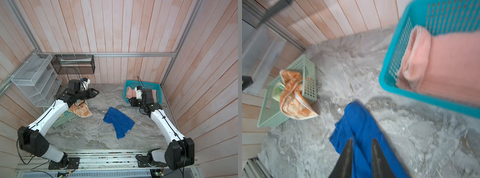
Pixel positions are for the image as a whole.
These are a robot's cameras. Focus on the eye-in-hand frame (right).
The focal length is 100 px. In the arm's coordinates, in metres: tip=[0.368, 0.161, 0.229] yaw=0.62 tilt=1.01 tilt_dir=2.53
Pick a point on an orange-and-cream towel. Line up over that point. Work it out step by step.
Orange-and-cream towel: at (293, 98)
Spot straight below the gripper: (360, 144)
Gap right in the image ≈ -0.372 m
Gap up in the image ≈ 0.146 m
Image right, in the arm's axes = (cos(yaw), sin(yaw)) = (cos(0.62), sin(0.62)) = (0.814, 0.581)
Image up, in the arm's axes = (-sin(yaw), cos(yaw)) = (-0.581, 0.814)
Move = gap right × image right + gap up × image up = -0.372 × (0.814, 0.581) + 0.146 × (-0.581, 0.814) = (-0.388, -0.097) m
Goal = tip + move = (0.368, 0.161) + (-0.388, -0.097) = (-0.020, 0.064) m
Distance to move = √((-0.388)² + (-0.097)²) = 0.400 m
Lined up already (within 0.02 m)? 0.400 ≥ 0.02, so no
